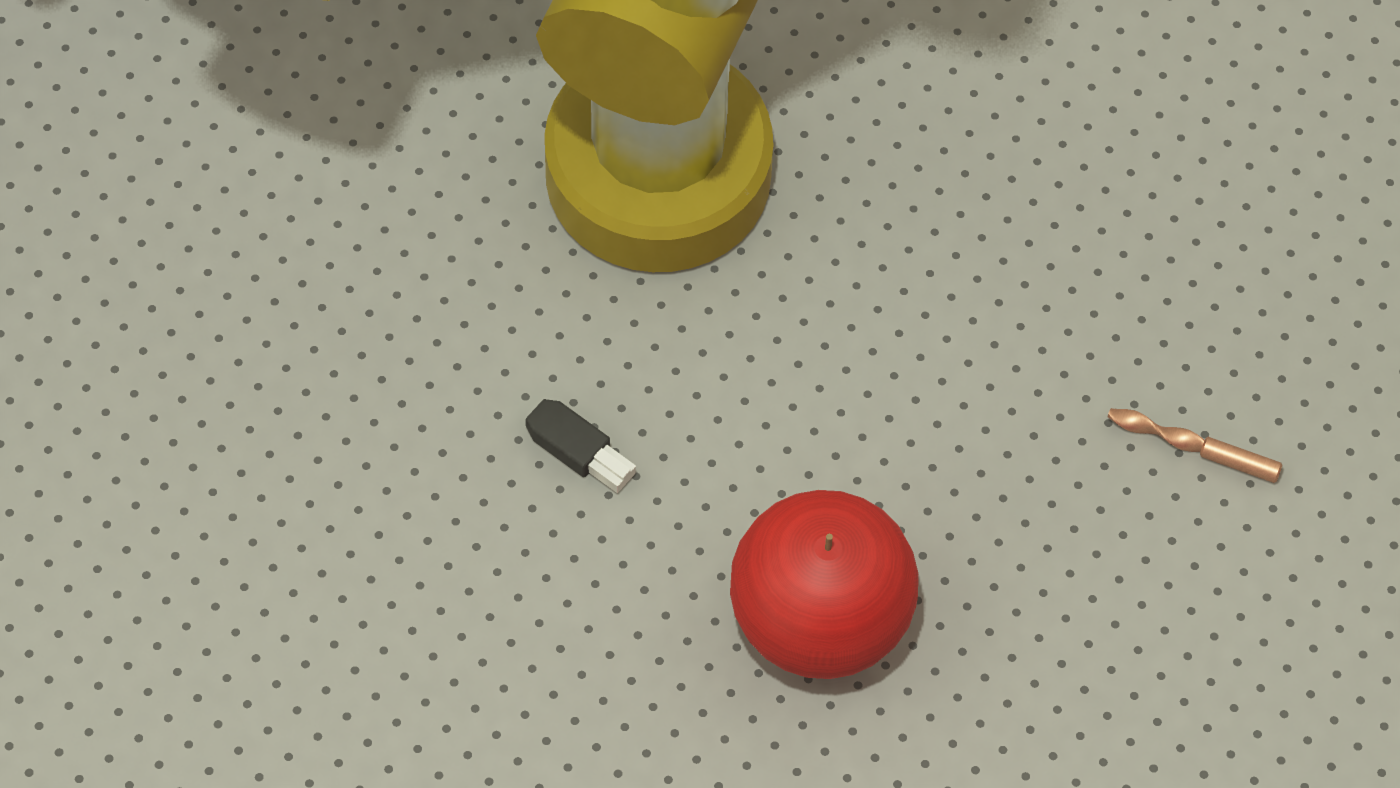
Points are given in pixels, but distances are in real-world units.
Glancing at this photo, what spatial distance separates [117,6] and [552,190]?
0.210m

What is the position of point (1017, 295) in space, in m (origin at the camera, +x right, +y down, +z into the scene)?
(0.129, -0.040, 1.683)

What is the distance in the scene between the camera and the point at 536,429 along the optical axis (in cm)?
163.9

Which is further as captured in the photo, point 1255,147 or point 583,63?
point 1255,147

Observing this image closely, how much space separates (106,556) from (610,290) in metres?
0.231

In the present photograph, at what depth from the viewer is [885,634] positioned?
5.136 ft

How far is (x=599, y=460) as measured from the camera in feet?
5.360

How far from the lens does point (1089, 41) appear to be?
68.43 inches

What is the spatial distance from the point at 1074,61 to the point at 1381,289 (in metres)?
0.162

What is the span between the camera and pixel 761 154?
5.480ft

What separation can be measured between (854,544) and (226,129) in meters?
0.340

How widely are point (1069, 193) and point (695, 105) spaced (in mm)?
213

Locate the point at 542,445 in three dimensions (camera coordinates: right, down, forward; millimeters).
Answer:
(-63, 20, 1644)

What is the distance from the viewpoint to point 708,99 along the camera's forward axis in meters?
1.553

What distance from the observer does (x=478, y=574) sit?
1.623 metres

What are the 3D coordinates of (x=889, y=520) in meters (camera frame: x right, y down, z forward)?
(0.072, 0.048, 1.578)

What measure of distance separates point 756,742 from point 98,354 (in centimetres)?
31.2

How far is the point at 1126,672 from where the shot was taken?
5.279 feet

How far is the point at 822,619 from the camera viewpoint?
5.097 ft
